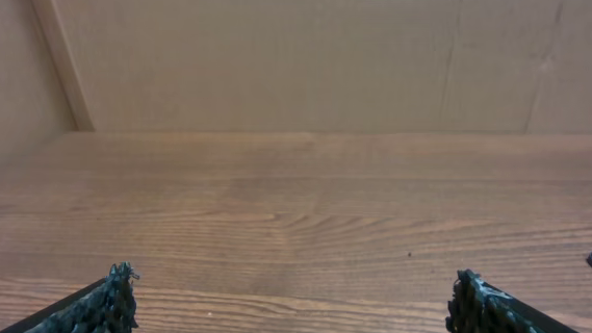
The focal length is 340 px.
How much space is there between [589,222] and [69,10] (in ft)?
2.673

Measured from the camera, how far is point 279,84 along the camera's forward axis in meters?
0.594

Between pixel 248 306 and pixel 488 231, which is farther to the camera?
pixel 488 231

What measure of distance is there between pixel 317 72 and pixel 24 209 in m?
0.471

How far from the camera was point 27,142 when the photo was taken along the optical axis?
606mm

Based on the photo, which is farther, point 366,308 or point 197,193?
point 197,193

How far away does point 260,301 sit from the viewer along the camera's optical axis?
298 millimetres

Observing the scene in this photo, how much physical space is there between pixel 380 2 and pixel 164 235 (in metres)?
0.450

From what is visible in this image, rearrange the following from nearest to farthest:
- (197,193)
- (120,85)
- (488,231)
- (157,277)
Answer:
(157,277) < (488,231) < (197,193) < (120,85)

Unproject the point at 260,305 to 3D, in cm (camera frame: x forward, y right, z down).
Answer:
(29.3, -3.1, 12.2)

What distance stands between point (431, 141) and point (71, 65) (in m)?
0.663

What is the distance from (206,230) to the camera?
38.8 cm

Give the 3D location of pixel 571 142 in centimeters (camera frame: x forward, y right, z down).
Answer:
(54.2, 44.8, -4.0)

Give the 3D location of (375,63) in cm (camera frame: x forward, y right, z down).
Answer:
(55.9, 13.0, -16.9)

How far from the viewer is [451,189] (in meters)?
0.438

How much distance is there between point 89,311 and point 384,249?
1.017 ft

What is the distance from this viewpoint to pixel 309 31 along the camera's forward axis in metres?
0.548

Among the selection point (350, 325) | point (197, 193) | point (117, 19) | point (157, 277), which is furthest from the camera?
point (117, 19)

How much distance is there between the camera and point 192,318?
28.4 cm

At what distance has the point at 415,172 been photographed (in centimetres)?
48.3

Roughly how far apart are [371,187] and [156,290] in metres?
0.284

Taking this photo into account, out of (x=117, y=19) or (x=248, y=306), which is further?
(x=117, y=19)

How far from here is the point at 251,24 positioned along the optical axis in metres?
0.554
